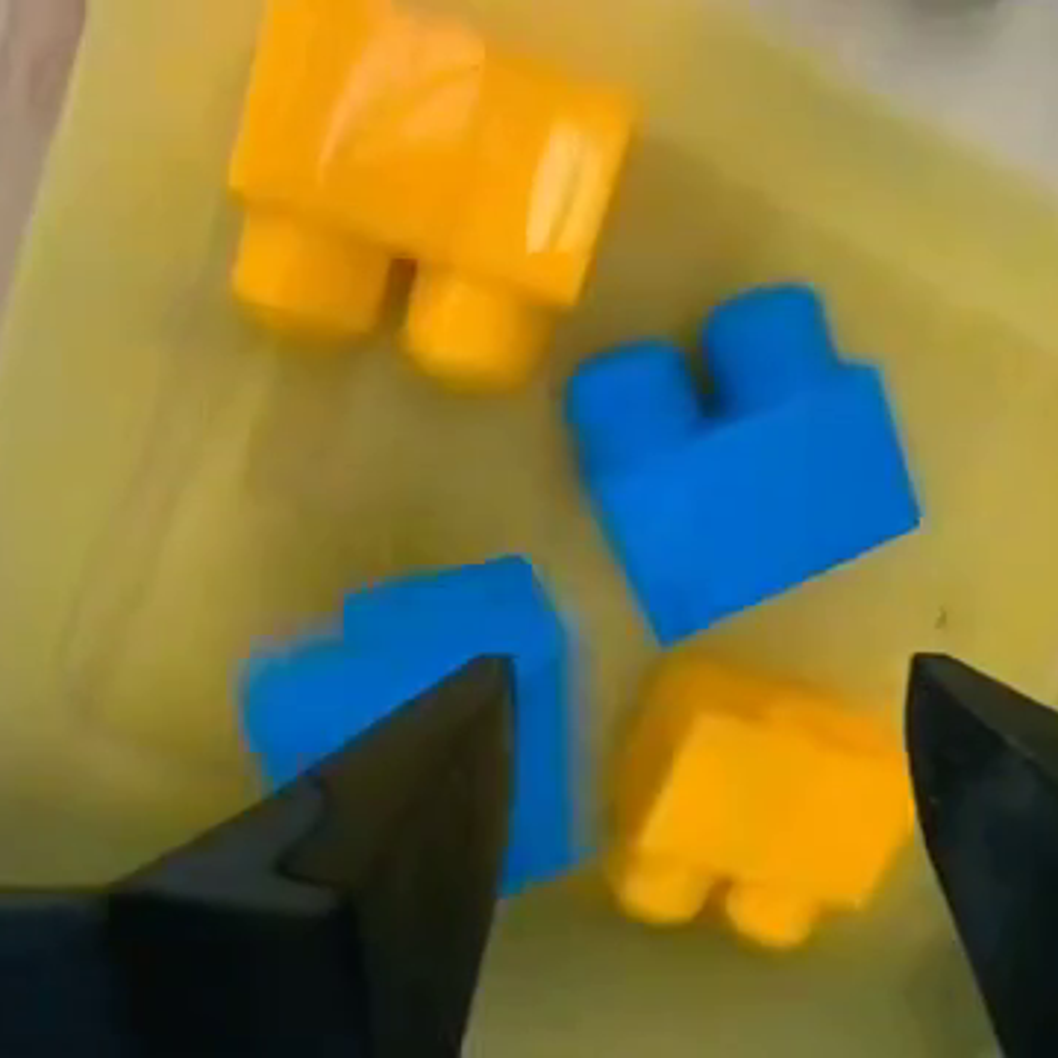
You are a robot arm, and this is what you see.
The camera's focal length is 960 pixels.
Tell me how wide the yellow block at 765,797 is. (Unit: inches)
2.9 in

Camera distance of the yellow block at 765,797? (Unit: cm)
22.6 cm

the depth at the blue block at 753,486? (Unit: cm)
18.9 cm

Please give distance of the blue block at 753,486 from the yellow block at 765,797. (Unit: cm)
8.1 cm

